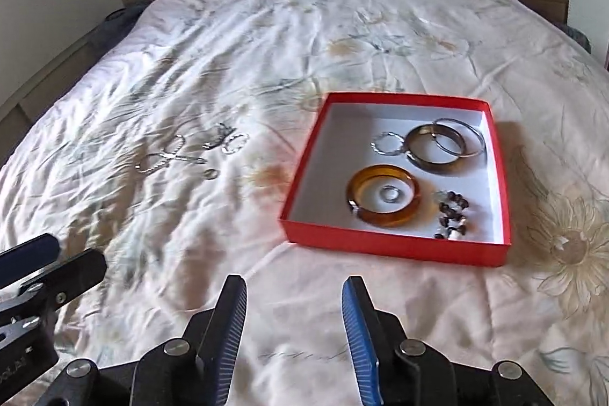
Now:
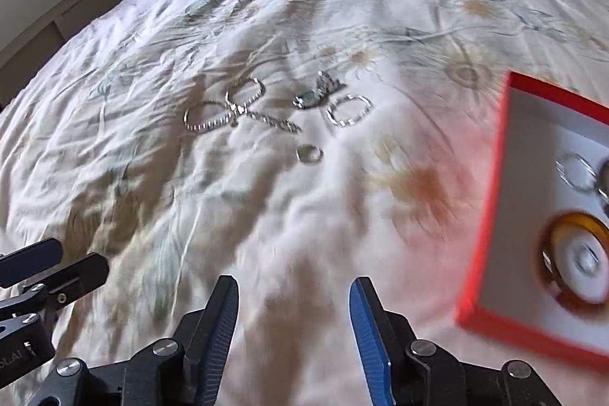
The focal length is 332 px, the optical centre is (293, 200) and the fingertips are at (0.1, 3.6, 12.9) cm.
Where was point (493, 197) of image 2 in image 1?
[296, 167]
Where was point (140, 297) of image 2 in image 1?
[117, 269]
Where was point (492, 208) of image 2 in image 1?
[295, 172]
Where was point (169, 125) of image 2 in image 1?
[127, 172]
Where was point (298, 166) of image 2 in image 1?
[205, 181]
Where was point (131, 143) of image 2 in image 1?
[104, 186]
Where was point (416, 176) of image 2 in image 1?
[268, 171]
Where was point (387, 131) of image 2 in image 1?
[253, 150]
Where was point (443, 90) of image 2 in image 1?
[294, 117]
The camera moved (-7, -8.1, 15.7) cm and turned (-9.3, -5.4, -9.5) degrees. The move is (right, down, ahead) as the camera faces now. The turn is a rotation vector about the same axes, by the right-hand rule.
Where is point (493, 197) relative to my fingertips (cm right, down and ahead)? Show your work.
In image 1: (296, 167)
Lens distortion: too large to triangulate
Depth by eye ≈ 16.5 cm
Right of the camera ≈ 11.4 cm
Down from the camera ≈ -0.1 cm
From the fingertips = (right, down, depth) - fingertips = (11.4, -0.1, 16.5) - (0.1, 3.6, 12.9) = (11.3, -3.7, 3.6) cm
Is that point where the fingertips would close? no
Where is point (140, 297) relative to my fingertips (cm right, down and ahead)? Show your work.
In image 1: (117, 269)
Lens distortion: noticeable, but triangulation still works here
With the camera's turn undone = (117, 269) rotated by (9.3, 5.4, 9.5) degrees = (153, 187)
Disparity in y = 187 - 297 = -110 px
Pixels from centre = 187 - 200 = -13 px
Depth = (focal length * move down - pixels from centre * move ahead) / disparity = (332 * (-8.1) - (-13) * 15.7) / (-110) = (-2689.2 - (-204.1)) / (-110) = -2485.1 / (-110) = 22.6 cm
Right of the camera ≈ -11.7 cm
Down from the camera ≈ 7.4 cm
From the fingertips = (right, down, depth) - fingertips = (-11.7, 7.4, 22.6) - (0.1, 3.6, 12.9) = (-11.8, 3.8, 9.7) cm
Is that point where the fingertips would close? no
